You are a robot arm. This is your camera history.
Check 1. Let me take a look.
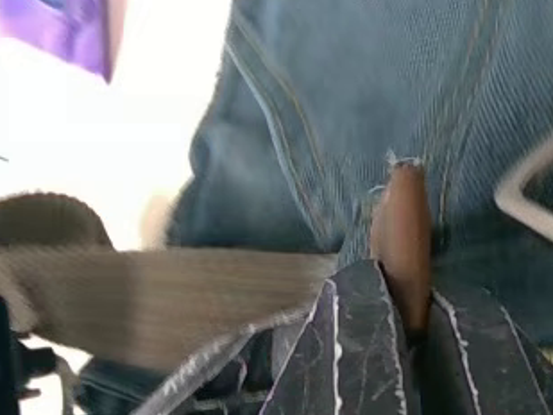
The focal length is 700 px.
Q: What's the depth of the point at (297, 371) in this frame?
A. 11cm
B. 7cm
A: B.
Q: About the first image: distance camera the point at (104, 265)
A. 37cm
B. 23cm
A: B.
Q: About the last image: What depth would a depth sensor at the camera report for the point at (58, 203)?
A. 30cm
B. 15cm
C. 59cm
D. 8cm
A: A.
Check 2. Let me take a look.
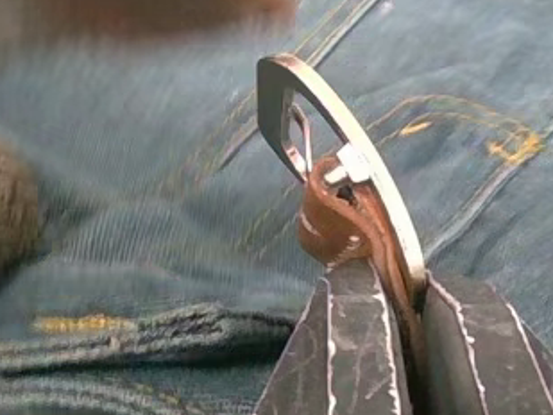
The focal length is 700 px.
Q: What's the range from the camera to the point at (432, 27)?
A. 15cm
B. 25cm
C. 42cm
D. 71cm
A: B.
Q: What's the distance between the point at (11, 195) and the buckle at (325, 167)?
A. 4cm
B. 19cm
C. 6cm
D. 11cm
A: D.
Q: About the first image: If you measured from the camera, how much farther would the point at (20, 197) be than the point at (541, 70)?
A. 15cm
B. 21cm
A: A.
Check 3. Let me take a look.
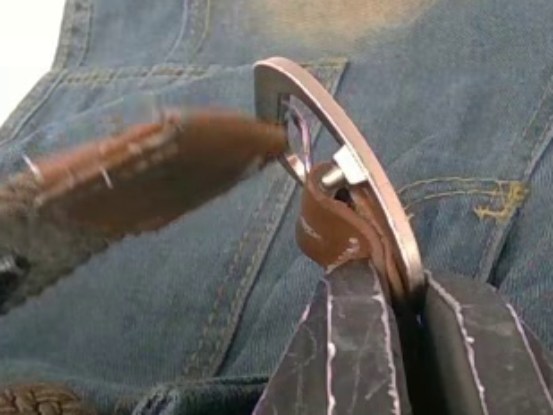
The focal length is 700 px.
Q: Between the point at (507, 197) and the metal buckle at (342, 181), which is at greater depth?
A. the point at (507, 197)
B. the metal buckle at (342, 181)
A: A.
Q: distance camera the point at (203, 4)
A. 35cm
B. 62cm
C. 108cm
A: A.
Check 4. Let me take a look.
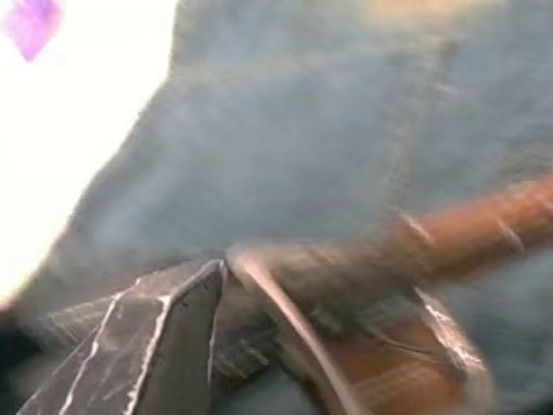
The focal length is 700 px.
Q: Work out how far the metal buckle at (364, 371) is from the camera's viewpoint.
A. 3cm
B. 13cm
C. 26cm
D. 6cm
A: B.
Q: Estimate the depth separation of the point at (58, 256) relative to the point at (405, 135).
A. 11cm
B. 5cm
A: B.
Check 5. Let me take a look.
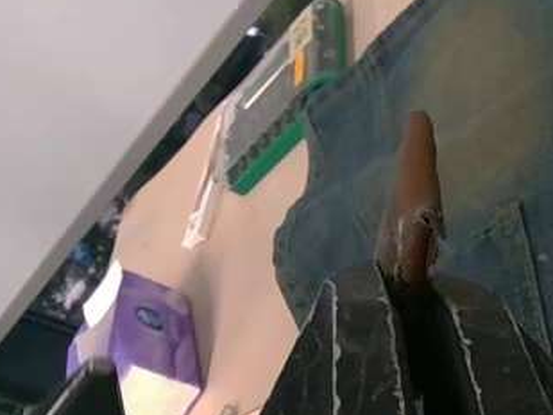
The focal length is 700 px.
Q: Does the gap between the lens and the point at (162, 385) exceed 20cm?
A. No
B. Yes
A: B.
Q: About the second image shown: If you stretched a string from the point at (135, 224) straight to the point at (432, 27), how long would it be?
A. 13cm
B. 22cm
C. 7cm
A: A.
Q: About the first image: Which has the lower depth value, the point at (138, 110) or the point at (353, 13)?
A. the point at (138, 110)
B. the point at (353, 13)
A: B.
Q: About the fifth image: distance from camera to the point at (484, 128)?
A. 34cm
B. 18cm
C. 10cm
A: A.
